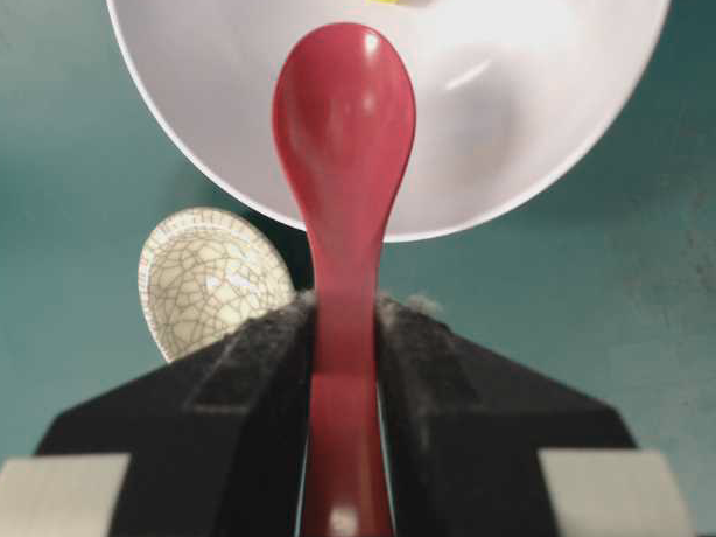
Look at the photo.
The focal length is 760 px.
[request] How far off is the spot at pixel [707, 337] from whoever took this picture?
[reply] Somewhere near 26.1 cm.
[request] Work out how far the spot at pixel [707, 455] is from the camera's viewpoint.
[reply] 27.7 cm from the camera.
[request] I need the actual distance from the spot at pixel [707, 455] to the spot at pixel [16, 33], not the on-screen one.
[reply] About 30.2 cm, straight-line.
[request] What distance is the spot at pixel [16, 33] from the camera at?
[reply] Depth: 28.8 cm.
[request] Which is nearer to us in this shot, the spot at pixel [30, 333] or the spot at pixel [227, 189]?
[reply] The spot at pixel [227, 189], I think.
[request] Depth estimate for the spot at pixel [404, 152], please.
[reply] Maybe 17.0 cm.
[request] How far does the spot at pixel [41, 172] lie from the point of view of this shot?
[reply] Its depth is about 30.9 cm.
